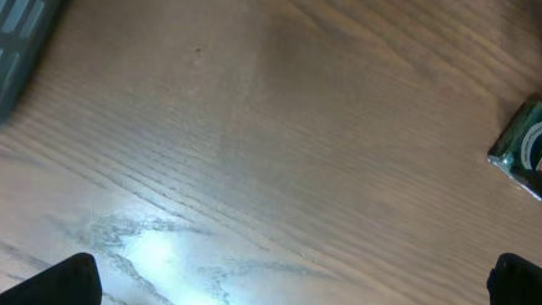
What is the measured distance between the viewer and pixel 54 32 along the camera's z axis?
1.000 feet

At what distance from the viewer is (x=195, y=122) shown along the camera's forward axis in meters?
0.319

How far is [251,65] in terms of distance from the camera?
1.044 feet

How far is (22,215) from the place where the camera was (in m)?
0.315

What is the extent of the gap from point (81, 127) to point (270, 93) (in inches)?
5.77

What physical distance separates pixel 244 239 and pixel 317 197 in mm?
68

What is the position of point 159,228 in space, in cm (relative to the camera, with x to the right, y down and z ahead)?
(-8.7, 5.9, 32.3)

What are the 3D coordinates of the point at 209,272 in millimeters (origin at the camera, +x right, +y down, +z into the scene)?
(-49, 95, 329)

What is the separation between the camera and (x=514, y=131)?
0.323 metres

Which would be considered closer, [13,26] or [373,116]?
[13,26]

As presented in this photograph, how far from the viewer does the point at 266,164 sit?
0.326 m

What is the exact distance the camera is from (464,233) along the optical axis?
34.4 centimetres

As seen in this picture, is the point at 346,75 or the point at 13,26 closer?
the point at 13,26

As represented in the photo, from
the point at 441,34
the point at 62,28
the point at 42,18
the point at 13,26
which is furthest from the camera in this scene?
the point at 441,34

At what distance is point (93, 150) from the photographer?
12.39 inches

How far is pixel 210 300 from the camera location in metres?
0.331

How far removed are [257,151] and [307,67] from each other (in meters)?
0.078

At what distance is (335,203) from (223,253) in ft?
0.324

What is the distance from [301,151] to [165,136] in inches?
4.22

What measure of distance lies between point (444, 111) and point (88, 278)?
0.311 meters

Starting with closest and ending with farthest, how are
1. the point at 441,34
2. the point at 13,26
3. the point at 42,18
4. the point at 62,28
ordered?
the point at 13,26, the point at 42,18, the point at 62,28, the point at 441,34

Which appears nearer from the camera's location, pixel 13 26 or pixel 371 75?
pixel 13 26

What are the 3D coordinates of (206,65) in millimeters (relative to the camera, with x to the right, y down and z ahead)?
(-50, -68, 316)
